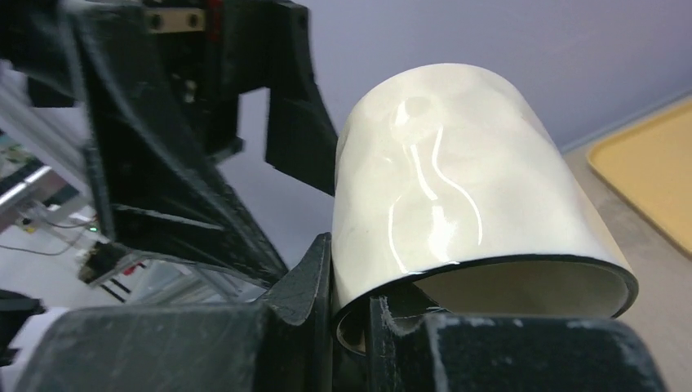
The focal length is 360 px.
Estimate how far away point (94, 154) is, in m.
0.13
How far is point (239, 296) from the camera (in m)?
0.70
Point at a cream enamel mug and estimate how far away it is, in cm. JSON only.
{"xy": [467, 218], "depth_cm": 8.0}
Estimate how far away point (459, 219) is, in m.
0.08
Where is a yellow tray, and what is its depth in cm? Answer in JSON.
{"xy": [640, 159], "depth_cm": 42.6}
